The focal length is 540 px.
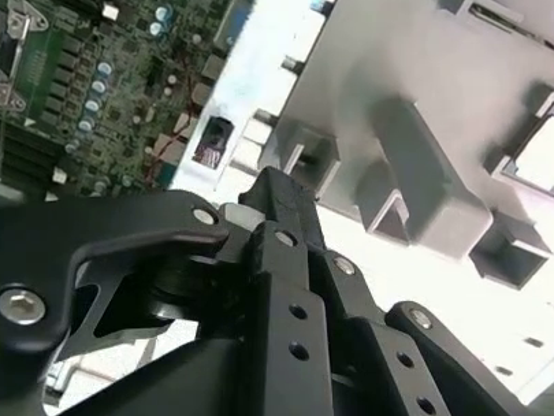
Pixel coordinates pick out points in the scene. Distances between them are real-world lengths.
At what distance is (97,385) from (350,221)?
0.225 meters

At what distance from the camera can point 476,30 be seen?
0.340 meters

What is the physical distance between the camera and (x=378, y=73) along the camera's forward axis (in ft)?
1.154

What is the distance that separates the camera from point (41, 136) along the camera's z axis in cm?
35.3

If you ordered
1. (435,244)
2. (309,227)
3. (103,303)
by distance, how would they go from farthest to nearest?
(435,244) > (309,227) > (103,303)

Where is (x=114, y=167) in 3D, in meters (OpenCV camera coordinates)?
(-0.112, -0.028, 0.366)

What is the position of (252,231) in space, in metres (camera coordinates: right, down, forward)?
(-0.006, 0.006, 0.127)

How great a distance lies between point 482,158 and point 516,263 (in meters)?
0.083

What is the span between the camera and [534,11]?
335 millimetres

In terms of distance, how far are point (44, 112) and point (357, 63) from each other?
202mm

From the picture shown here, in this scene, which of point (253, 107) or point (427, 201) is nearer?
point (253, 107)

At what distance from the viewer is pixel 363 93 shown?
1.175ft

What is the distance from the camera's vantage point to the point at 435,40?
1.123 feet

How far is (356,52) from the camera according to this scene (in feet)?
1.133

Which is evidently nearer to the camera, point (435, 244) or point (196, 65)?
point (435, 244)

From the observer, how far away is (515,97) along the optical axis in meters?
0.361

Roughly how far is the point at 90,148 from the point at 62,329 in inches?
12.24

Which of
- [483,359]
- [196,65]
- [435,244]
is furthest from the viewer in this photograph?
[483,359]

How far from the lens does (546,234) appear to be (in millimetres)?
420

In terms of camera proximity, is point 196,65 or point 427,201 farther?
point 196,65

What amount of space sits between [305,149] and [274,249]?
257 millimetres

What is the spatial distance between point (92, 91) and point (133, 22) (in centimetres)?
5.1

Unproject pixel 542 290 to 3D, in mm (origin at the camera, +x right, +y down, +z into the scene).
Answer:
(215, 67, 449)
